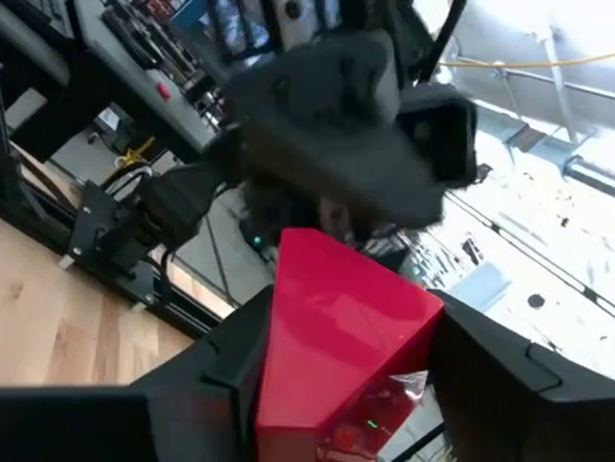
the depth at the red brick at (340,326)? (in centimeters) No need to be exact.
8 cm

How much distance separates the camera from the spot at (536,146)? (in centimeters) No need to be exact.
395 cm

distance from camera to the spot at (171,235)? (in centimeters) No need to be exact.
52 cm

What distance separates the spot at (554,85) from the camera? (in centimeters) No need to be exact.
349 cm

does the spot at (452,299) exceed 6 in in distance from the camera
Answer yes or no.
no

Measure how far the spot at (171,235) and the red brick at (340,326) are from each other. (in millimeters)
467 mm

